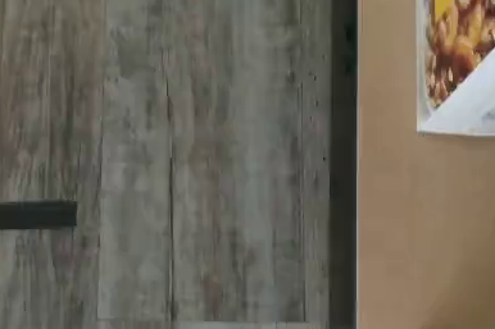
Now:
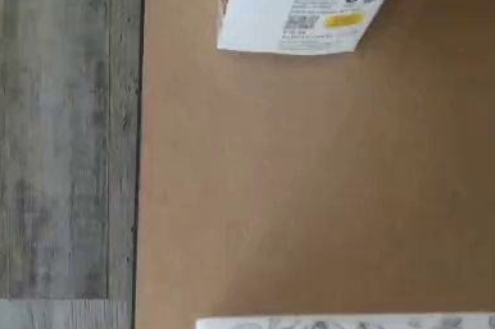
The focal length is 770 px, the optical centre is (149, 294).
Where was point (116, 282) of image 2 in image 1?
[311, 309]
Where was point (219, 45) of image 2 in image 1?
[419, 128]
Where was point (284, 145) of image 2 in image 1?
[470, 203]
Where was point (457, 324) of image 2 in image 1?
out of view
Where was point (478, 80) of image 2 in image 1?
out of view
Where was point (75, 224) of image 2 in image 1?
[276, 263]
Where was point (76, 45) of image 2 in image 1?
[274, 123]
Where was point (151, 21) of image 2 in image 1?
[363, 110]
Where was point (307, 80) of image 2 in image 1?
[485, 154]
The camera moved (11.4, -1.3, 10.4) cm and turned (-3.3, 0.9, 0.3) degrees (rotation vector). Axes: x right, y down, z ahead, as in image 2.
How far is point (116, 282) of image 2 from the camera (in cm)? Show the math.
Same point in image 1: (311, 309)
Lens distortion: small
With the camera's turn undone = (311, 309) rotated by (3.3, -0.9, -0.3) degrees = (298, 264)
Disparity in x = 298 - 116 = 182 px
Pixels from centre = 298 - 149 = 149 px
Depth = (focal length * move right - pixels from centre * move ahead) / disparity = (770 * 11.4 - 149 * 10.4) / 182 = (8778 - 1549.6) / 182 = 7228.4 / 182 = 39.7 cm
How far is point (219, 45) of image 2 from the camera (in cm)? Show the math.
Same point in image 1: (419, 128)
Lens distortion: small
With the camera's turn undone = (419, 128) rotated by (3.3, -0.9, -0.3) degrees = (408, 81)
Disparity in x = 408 - 219 = 189 px
Pixels from centre = 408 - 149 = 259 px
Depth = (focal length * move right - pixels from centre * move ahead) / disparity = (770 * 11.4 - 259 * 10.4) / 189 = (8778 - 2693.6) / 189 = 6084.4 / 189 = 32.2 cm
